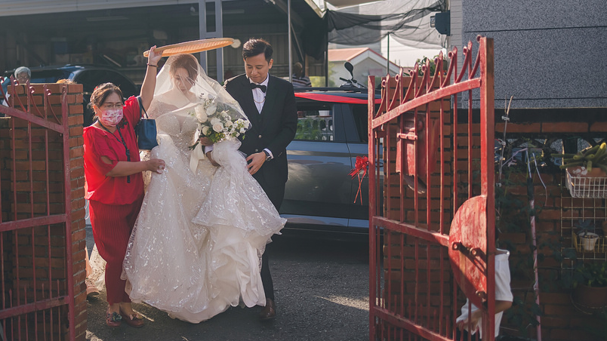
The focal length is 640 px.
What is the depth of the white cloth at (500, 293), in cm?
296.1
